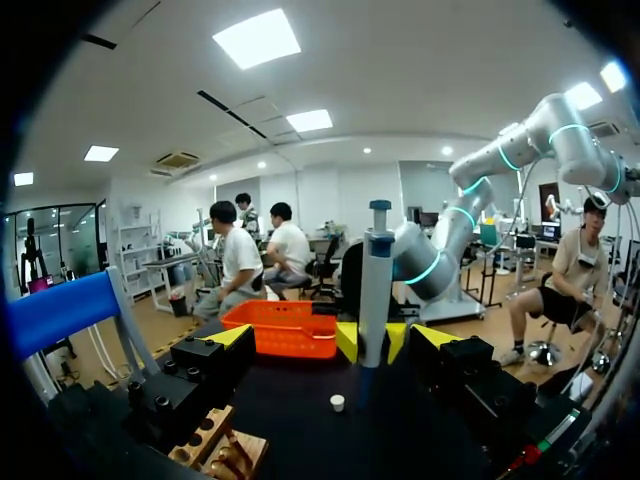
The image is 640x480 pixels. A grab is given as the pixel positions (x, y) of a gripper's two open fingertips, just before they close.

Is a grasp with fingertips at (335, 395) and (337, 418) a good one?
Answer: Yes

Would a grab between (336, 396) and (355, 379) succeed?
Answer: No

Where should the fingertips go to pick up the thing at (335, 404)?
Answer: [[325, 407], [350, 405]]

